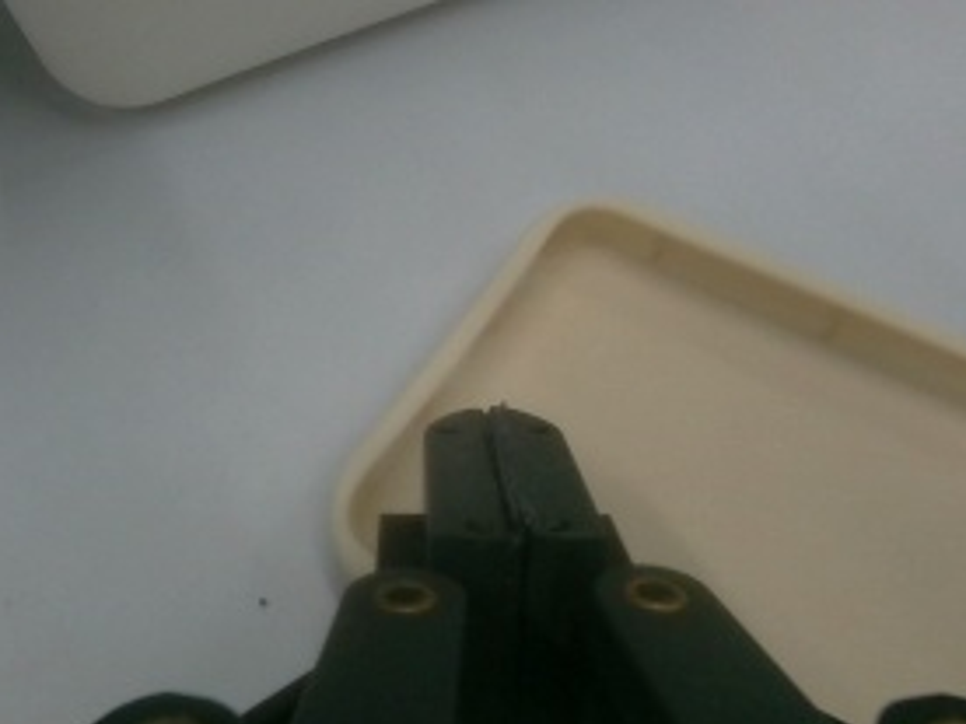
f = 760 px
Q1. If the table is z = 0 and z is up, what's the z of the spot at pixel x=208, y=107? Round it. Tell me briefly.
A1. It's 0 centimetres up.

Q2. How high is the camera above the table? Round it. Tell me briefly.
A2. It's 11 centimetres up.

